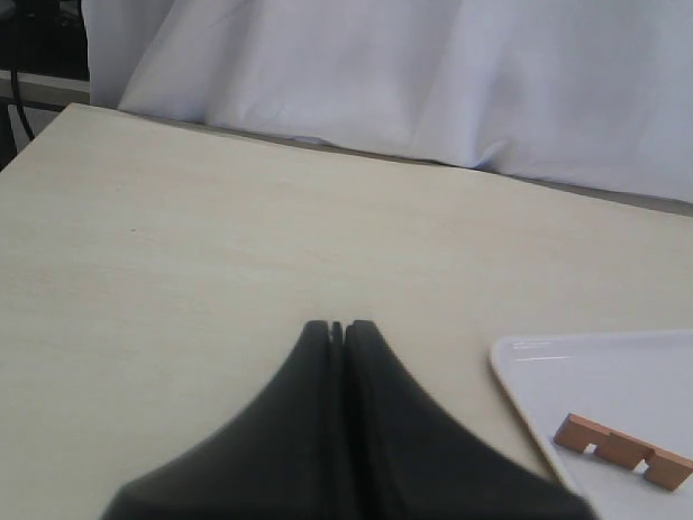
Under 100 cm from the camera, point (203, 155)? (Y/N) Y
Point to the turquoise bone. turquoise bone not found
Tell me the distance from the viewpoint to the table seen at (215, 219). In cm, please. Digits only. 50.0
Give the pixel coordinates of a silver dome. no silver dome in this image
